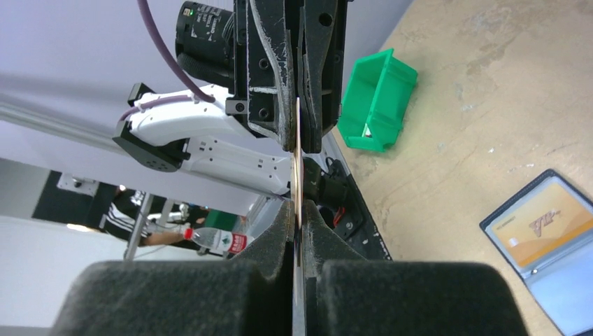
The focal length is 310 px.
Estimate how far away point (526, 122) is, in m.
0.38
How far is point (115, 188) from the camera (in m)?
1.20
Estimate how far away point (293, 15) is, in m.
0.16
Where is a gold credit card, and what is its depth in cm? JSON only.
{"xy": [550, 220], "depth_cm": 31.6}
